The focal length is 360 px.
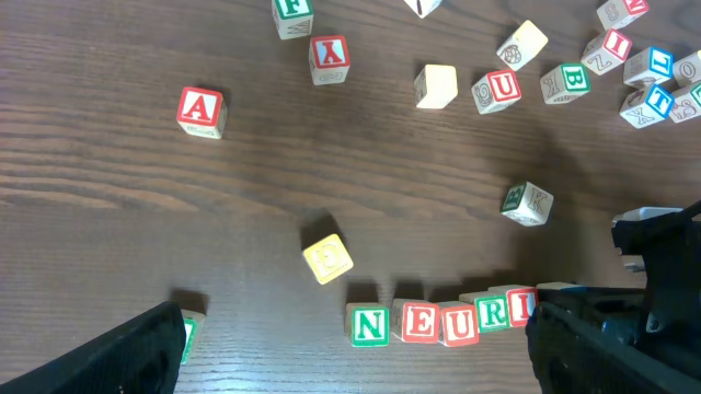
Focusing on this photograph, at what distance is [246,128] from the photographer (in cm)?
31.2

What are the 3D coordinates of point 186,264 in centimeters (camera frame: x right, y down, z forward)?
(-13.4, 5.4, 28.6)

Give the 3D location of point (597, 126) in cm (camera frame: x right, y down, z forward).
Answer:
(26.7, -7.8, 38.5)

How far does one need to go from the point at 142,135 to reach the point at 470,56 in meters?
0.320

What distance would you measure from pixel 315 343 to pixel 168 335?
224 mm

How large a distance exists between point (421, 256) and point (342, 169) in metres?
0.107

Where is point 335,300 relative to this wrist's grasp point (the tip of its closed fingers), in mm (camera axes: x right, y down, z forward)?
(-14, 54, 208)

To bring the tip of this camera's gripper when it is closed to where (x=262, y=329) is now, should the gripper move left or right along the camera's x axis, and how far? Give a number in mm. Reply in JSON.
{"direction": "left", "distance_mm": 73}

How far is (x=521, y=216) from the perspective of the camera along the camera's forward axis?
0.326m

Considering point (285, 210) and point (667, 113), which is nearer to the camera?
point (285, 210)

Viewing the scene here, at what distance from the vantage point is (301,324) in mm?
295

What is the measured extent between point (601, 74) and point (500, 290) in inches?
11.08

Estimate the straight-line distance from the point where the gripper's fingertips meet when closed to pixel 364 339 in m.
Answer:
0.194

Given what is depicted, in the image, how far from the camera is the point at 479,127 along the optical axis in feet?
1.169

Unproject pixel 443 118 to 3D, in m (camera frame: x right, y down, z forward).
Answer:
(0.089, -0.078, 0.350)

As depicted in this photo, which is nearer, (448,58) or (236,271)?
(236,271)

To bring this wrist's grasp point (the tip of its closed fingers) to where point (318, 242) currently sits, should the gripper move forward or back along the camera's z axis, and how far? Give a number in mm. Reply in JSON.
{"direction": "forward", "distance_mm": 184}

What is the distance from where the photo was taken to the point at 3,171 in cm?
27.1

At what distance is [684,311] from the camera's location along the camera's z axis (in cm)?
20.4

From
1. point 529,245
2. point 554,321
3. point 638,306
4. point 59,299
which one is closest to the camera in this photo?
point 554,321

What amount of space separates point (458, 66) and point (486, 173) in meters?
0.114

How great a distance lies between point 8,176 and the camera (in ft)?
0.888

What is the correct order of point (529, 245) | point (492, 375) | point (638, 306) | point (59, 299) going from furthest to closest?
point (529, 245)
point (492, 375)
point (59, 299)
point (638, 306)

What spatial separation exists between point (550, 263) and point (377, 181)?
19.1 centimetres

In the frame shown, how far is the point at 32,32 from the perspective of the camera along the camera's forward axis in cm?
29.0

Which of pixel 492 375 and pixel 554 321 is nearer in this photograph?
pixel 554 321

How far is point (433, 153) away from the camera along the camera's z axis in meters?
0.342
